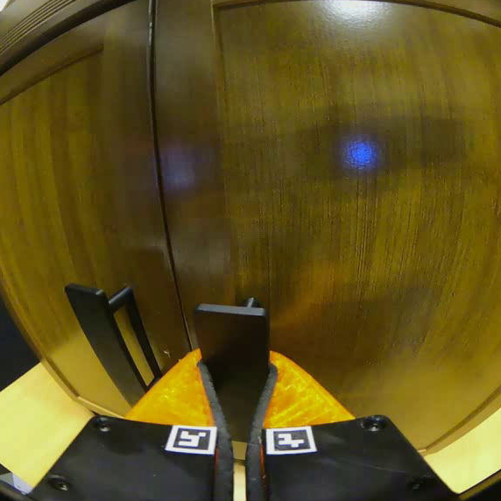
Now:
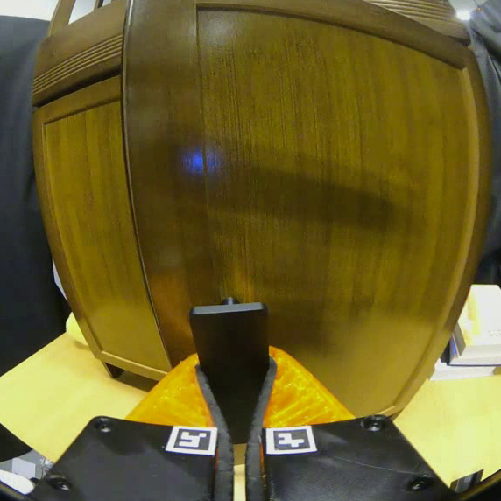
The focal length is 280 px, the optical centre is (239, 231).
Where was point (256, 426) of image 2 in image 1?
on the gripper
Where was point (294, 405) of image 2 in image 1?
on the gripper
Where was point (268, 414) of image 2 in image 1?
on the gripper
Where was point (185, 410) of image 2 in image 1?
on the gripper
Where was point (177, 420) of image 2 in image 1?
on the gripper
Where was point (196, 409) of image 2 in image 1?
on the gripper
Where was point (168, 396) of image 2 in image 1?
on the gripper
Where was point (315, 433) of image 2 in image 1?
on the gripper
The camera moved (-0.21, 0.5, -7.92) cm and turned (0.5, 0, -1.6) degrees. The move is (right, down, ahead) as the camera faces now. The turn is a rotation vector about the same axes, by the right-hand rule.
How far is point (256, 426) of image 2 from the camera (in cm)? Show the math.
Same point in image 1: it moves with the camera, so can't triangulate
Estimated depth ≈ 7.0 cm
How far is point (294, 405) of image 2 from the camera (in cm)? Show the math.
Same point in image 1: it moves with the camera, so can't triangulate
Estimated depth ≈ 8.2 cm
